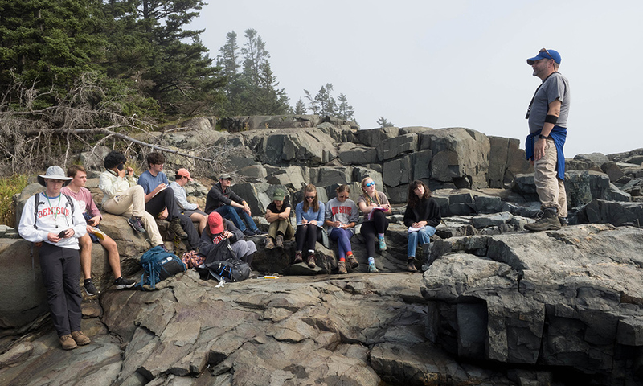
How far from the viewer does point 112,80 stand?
13.7 m

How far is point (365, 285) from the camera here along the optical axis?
5961 millimetres

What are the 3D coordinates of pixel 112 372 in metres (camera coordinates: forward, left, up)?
(4.26, 2.31, -1.99)

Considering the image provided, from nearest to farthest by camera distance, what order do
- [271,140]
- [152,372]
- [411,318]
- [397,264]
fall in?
[152,372], [411,318], [397,264], [271,140]

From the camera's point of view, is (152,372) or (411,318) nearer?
(152,372)

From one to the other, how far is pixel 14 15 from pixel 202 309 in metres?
14.6

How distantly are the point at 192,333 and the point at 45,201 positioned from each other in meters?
2.50

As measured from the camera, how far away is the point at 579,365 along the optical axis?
12.4ft

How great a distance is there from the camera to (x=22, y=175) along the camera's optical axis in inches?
417

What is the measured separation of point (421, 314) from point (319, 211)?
123 inches

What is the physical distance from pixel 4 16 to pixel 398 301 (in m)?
16.3

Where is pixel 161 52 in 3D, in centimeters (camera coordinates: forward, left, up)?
(2673, 1109, 975)

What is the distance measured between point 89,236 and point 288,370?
354 cm

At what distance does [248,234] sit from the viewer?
8.33 meters

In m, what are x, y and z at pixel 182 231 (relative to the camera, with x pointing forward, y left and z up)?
(7.10, 2.57, -0.70)

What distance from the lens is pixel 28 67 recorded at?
12812 mm

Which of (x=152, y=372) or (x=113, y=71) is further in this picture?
(x=113, y=71)

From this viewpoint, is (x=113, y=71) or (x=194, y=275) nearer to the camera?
(x=194, y=275)

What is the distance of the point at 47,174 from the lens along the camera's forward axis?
16.0ft

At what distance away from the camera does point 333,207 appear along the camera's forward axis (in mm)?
7758

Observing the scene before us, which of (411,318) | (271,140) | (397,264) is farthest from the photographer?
(271,140)

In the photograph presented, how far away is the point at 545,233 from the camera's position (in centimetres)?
477

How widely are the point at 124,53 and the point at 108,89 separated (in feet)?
28.2
